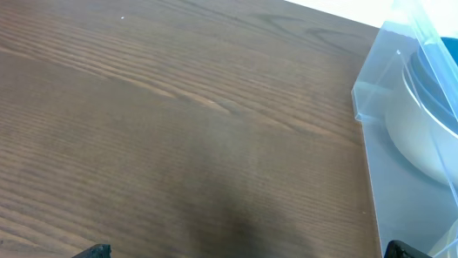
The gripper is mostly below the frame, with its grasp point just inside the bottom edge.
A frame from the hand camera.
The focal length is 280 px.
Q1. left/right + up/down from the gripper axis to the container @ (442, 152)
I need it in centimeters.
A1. 18.3 cm to the right, 3.5 cm down

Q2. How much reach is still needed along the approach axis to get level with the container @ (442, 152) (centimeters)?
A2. 16.0 cm

